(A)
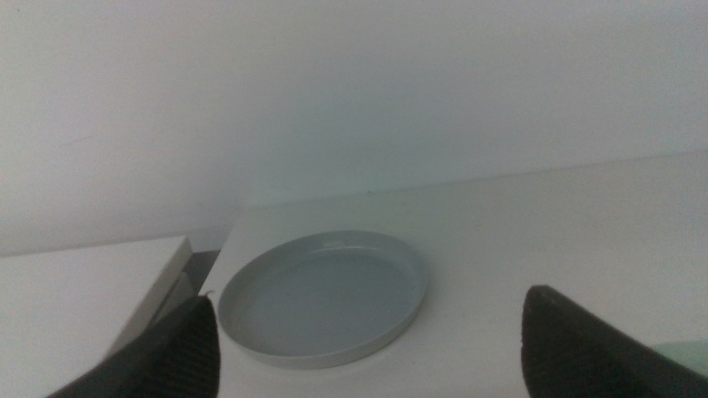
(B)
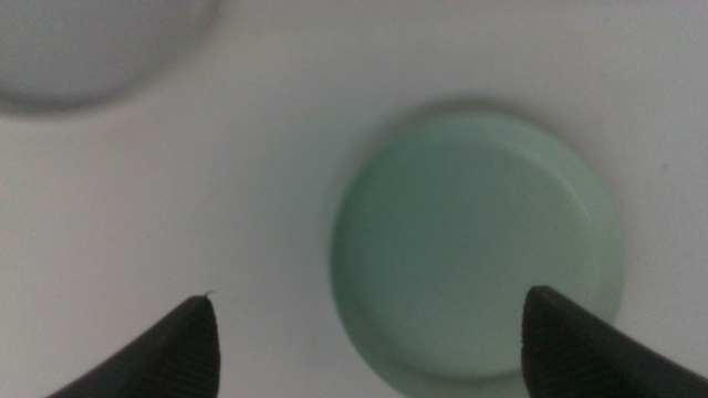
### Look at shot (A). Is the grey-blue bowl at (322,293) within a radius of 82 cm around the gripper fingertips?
yes

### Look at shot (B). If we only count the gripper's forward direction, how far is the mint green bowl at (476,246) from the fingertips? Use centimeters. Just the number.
18.5

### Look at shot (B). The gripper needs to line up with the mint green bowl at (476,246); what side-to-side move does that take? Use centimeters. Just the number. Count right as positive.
7.4

